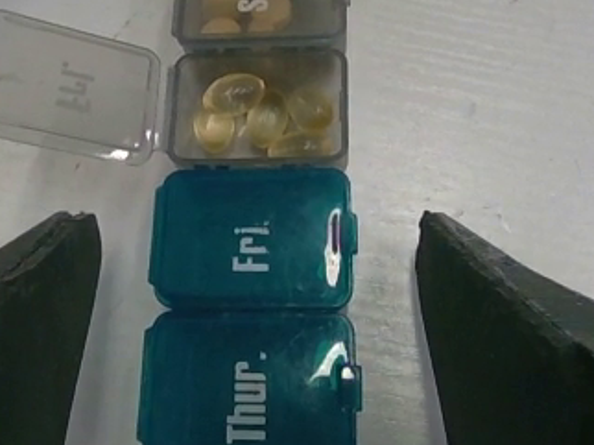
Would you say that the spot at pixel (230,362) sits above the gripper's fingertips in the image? no
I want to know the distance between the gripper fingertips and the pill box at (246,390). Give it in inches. 1.3 inches
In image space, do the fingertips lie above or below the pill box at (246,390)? above
